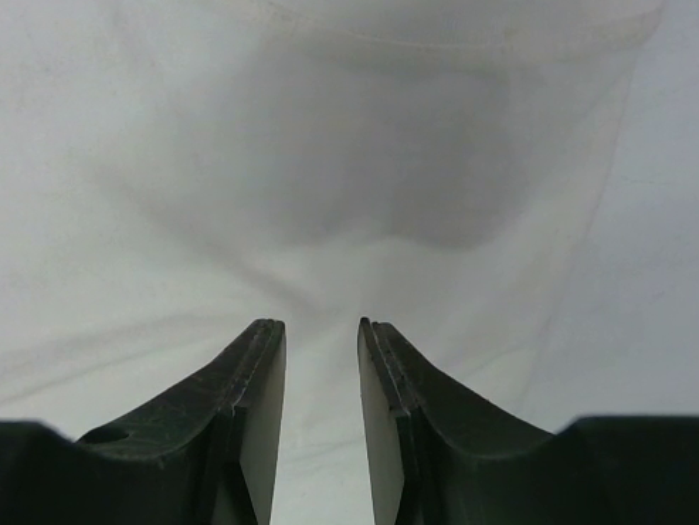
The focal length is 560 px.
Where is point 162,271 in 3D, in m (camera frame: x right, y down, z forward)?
(-0.059, 0.003, 0.173)

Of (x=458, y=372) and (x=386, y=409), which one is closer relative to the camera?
(x=386, y=409)

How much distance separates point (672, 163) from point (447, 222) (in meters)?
0.077

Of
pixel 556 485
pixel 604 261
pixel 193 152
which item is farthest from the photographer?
pixel 604 261

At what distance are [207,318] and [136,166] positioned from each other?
5.6 centimetres

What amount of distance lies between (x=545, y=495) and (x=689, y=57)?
6.90 inches

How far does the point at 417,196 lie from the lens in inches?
6.91

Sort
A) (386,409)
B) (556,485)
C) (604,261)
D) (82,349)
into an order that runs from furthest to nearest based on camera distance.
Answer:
(604,261), (82,349), (386,409), (556,485)

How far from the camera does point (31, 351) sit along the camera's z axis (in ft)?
0.588

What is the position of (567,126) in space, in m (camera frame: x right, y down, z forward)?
(0.067, -0.041, 0.172)

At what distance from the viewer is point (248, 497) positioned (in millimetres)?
84

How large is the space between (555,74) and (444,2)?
0.040 meters

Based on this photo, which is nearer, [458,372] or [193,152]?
[193,152]

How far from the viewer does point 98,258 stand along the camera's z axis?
0.549 feet

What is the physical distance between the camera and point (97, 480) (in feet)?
0.123

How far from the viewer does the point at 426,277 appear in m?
0.192

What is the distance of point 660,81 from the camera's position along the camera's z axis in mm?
170

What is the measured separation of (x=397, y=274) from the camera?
0.189m

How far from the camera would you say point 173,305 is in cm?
18.0

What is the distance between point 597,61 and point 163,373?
171 mm

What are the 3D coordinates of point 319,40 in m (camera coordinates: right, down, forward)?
(-0.008, -0.059, 0.147)

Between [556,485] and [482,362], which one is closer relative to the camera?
[556,485]

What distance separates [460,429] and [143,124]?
0.119 meters
